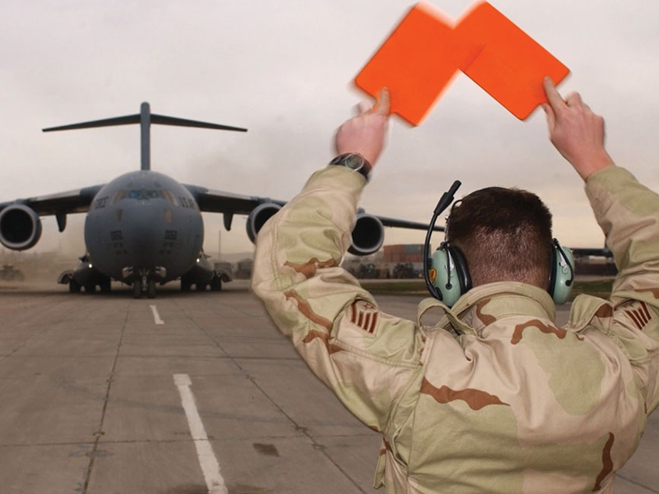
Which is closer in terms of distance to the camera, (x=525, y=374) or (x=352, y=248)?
(x=525, y=374)

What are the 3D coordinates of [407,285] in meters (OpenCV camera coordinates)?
(4.33, 2.13, 41.11)

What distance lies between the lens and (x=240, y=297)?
2564 centimetres

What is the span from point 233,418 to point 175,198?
16691 mm

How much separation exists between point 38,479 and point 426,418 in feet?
11.5

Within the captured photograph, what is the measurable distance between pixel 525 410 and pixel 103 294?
90.2 feet

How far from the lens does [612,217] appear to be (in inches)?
71.2

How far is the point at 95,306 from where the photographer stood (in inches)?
762

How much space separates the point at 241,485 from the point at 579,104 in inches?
125

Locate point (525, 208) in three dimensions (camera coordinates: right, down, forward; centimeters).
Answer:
(47, -9, 178)

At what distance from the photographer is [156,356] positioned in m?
9.39

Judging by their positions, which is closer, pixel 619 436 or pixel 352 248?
pixel 619 436

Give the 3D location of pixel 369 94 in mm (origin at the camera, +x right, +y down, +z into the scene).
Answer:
(93, -361, 1741)

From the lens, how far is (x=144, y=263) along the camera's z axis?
2183cm

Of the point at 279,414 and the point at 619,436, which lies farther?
the point at 279,414

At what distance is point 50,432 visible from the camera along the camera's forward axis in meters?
5.37

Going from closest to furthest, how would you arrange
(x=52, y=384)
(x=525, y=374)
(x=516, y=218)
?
(x=525, y=374)
(x=516, y=218)
(x=52, y=384)

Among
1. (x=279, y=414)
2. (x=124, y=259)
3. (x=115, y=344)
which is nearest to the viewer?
(x=279, y=414)

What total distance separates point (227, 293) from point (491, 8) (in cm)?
2767

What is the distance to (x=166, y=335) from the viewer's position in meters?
11.9

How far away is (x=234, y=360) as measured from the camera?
30.5ft

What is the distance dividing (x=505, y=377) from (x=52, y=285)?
55.2 meters

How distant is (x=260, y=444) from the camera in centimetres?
516
